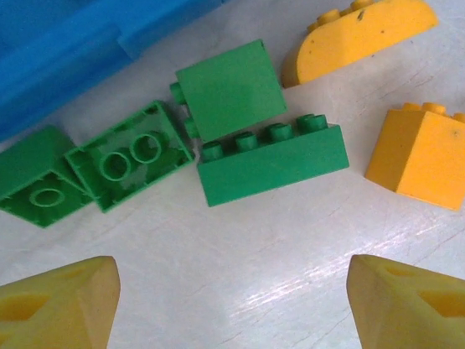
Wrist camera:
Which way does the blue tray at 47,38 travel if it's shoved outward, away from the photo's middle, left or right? left
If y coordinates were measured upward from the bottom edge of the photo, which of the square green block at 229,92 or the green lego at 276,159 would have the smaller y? the green lego
